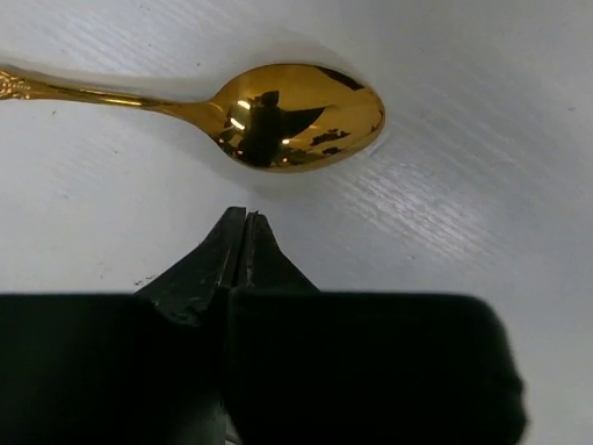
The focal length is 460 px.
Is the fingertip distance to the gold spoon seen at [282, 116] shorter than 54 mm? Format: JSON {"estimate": true}
